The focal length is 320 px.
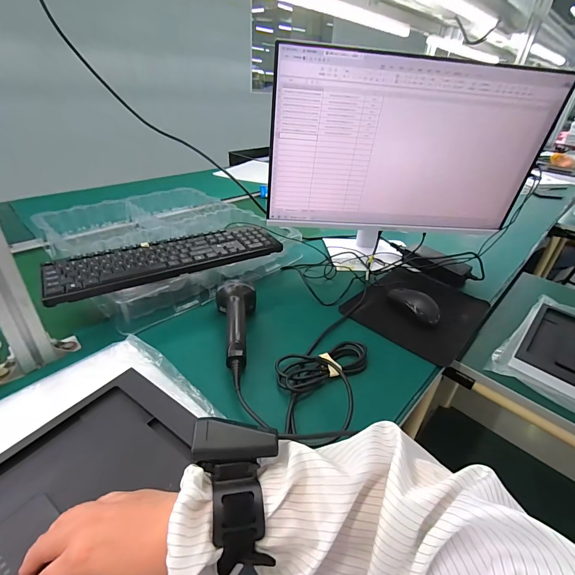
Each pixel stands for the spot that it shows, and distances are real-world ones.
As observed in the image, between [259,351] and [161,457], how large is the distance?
212 millimetres

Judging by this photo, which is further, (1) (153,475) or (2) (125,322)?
(2) (125,322)

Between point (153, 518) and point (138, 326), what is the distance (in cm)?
34.6

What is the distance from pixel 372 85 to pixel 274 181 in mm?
230

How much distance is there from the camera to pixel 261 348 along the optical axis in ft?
1.710

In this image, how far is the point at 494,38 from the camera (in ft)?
5.630

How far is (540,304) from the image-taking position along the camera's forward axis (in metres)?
0.709

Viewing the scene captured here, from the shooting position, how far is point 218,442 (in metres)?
0.260

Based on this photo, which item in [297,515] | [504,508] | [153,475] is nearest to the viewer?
[504,508]

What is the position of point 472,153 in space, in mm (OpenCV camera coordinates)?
(362, -262, 634)

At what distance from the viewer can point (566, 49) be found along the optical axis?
1.910 meters

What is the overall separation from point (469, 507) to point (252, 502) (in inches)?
5.56

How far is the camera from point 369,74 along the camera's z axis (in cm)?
53.5

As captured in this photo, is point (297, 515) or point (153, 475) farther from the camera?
point (153, 475)

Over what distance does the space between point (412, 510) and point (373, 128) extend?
0.577m

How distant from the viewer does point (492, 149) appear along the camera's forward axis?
2.060 ft

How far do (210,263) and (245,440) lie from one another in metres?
0.381

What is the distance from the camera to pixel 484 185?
670 mm

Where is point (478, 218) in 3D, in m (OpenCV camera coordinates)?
(0.421, -0.153, 0.714)

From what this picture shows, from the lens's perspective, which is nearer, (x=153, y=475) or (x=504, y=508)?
(x=504, y=508)

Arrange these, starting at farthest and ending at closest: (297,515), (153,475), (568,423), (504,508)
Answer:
1. (568,423)
2. (153,475)
3. (297,515)
4. (504,508)

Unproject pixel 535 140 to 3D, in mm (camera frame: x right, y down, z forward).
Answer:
(472, -280, 617)

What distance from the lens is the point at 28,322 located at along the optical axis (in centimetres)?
42.0
